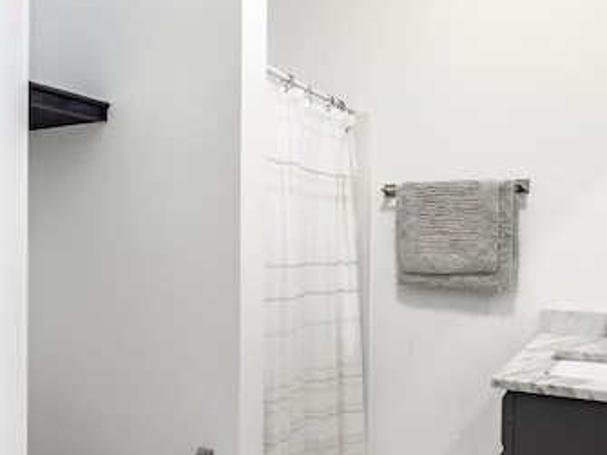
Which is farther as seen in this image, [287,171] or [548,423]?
[287,171]

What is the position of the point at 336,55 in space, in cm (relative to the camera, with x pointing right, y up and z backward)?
(15, 75, -263)

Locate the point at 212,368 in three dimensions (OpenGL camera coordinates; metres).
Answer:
(-0.24, -0.39, -1.63)

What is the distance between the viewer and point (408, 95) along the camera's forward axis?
2461 millimetres

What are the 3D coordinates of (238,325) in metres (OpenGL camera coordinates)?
(-0.17, -0.26, -1.59)

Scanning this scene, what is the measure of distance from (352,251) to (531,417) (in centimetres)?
116

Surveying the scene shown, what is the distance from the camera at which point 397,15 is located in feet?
8.18

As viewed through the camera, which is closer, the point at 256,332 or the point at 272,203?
the point at 256,332

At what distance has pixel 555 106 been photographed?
2182mm

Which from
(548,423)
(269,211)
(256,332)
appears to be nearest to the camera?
(548,423)

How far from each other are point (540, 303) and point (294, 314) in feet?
3.06

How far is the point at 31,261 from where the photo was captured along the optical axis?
2.01 meters

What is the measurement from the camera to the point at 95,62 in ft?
6.15

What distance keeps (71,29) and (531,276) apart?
180 centimetres

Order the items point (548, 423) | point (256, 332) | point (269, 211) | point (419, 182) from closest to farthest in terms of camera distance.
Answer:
point (548, 423)
point (256, 332)
point (269, 211)
point (419, 182)

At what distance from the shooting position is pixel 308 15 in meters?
2.71

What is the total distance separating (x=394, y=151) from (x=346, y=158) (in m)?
0.21

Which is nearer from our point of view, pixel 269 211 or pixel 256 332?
pixel 256 332

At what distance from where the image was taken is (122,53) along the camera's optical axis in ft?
5.97

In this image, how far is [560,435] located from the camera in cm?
129

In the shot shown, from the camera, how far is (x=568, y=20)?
217 centimetres

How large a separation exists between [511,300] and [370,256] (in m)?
0.62

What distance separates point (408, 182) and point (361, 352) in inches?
29.1
